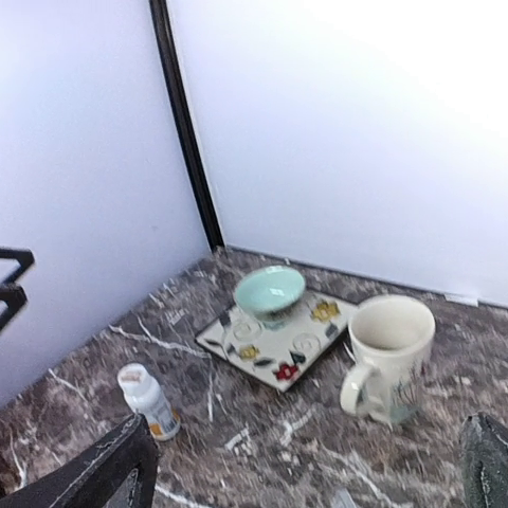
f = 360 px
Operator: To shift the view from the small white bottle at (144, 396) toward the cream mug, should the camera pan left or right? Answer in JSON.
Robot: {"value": "right"}
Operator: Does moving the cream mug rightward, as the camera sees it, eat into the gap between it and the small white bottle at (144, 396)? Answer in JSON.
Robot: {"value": "no"}
